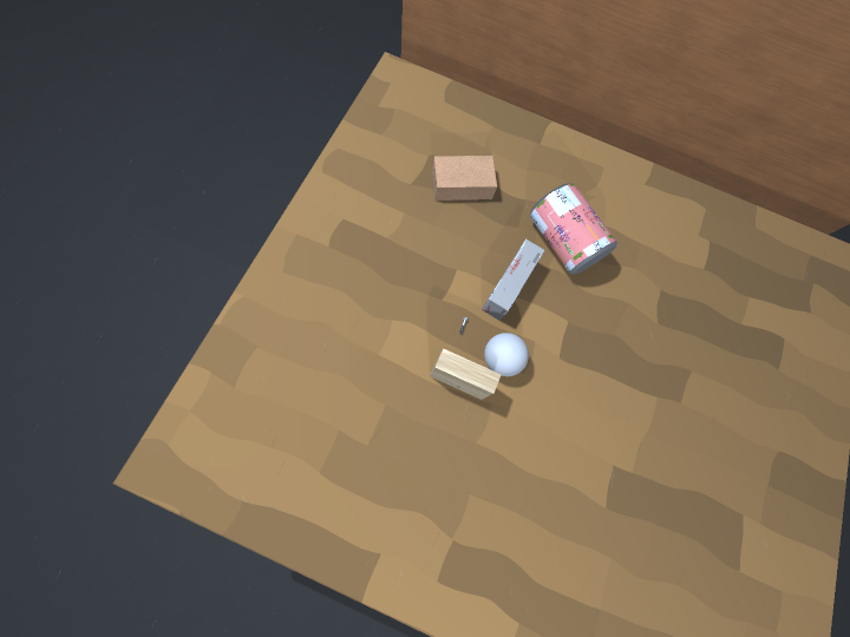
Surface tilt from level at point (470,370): 0°
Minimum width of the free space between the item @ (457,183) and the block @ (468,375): 24.5cm
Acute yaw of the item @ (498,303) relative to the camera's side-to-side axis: 58°
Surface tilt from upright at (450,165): 90°
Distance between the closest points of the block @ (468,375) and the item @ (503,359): 0.9cm
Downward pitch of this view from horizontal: 72°
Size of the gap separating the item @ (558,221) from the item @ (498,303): 2.2cm
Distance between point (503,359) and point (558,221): 20.9cm
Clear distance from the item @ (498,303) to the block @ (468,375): 8.7cm
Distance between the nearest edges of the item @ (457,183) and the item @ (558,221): 6.0cm
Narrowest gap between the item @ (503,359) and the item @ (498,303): 2.6cm
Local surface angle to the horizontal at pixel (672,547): 0°
